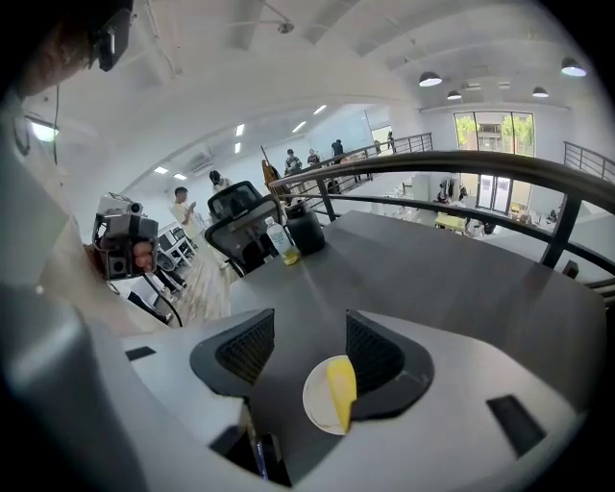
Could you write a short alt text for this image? Wide-angle view of a gripper above a dark table in a bright, open workspace.
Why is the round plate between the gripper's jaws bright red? It's actually white, not red.
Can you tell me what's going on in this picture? A fisheye view shows a gripper with dark jaws over a table holding a white round dish and a yellow object, with a railing, office chair and several people in a bright indoor space behind.
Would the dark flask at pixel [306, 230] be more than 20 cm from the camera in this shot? yes
